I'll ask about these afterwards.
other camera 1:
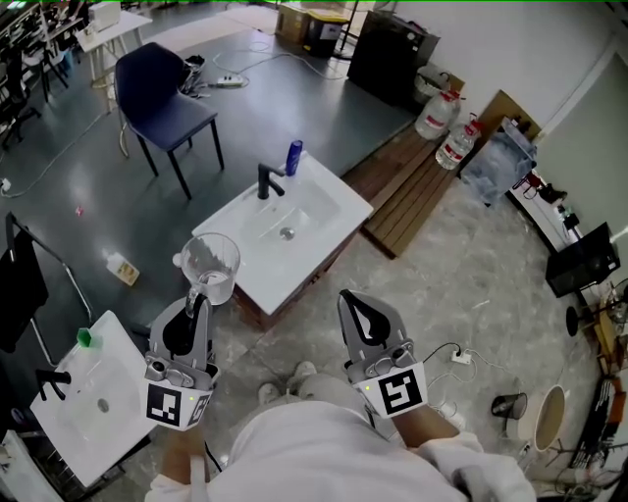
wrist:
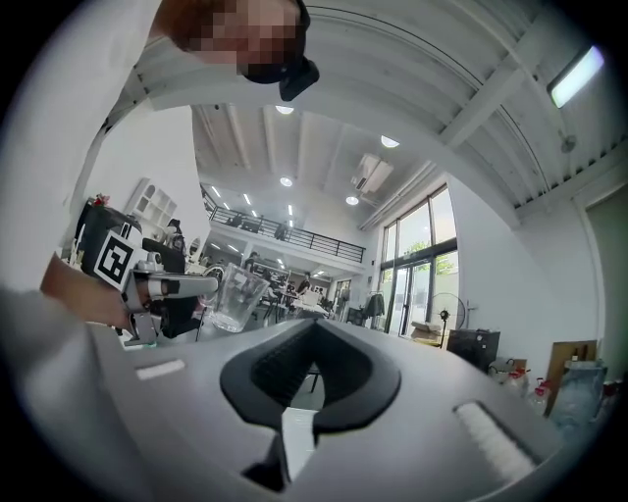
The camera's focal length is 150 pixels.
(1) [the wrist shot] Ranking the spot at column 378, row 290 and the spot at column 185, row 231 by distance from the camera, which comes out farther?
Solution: The spot at column 378, row 290.
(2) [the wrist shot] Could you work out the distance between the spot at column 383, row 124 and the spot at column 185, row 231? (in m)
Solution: 4.69 metres.
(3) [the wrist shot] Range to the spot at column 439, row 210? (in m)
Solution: 3.34 metres.
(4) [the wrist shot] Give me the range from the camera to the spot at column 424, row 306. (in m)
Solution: 3.14 metres.
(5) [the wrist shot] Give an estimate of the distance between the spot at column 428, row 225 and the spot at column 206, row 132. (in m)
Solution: 9.31 metres.
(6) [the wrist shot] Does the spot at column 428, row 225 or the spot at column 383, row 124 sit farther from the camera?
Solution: The spot at column 428, row 225.
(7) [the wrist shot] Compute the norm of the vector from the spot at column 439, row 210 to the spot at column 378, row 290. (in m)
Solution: 3.55 metres.
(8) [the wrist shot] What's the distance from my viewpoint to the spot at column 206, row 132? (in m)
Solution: 4.57 metres.
